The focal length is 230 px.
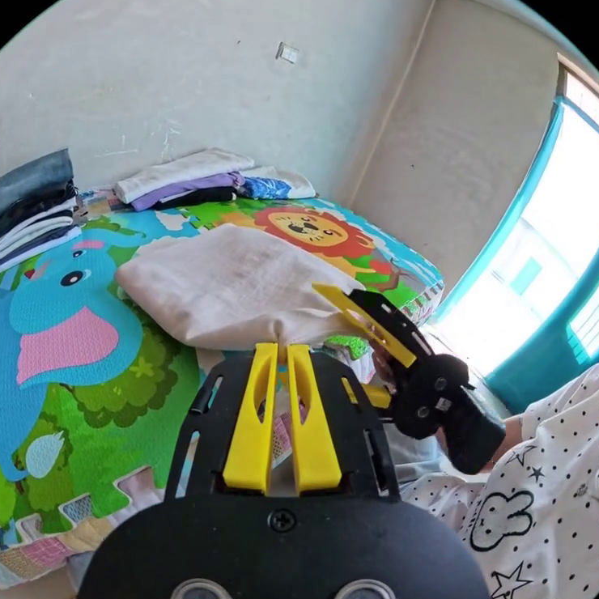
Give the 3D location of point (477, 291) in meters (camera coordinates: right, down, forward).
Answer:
(1.473, -0.125, 1.567)

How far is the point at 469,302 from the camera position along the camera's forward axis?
5.394ft

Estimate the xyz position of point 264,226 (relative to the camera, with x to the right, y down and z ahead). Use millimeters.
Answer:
(-105, -227, 684)

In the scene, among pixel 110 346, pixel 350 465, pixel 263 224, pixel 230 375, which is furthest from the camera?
pixel 263 224

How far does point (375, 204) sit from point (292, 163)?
88.1 centimetres

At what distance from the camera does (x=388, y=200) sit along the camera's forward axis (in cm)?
178.3

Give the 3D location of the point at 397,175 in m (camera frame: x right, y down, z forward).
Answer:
(0.797, -1.036, 1.653)

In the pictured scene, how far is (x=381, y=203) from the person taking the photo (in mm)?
1834

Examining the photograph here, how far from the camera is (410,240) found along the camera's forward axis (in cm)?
175.4

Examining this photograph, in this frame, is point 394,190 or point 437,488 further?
point 394,190

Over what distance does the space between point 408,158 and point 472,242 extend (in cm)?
80.4

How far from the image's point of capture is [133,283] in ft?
0.98

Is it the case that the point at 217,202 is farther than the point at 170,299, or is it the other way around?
the point at 217,202

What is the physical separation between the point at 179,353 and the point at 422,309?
23.47 inches

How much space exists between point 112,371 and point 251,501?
29.8 centimetres

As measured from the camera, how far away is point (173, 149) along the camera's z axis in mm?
815

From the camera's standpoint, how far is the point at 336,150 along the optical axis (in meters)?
1.48

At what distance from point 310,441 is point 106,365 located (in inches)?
12.18

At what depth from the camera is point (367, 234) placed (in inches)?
34.59

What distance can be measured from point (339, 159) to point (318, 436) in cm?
187.9

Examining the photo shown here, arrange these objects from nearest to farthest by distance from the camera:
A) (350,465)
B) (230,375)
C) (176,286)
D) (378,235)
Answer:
1. (350,465)
2. (230,375)
3. (176,286)
4. (378,235)

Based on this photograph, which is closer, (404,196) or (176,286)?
(176,286)

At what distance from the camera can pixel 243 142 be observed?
3.379 ft
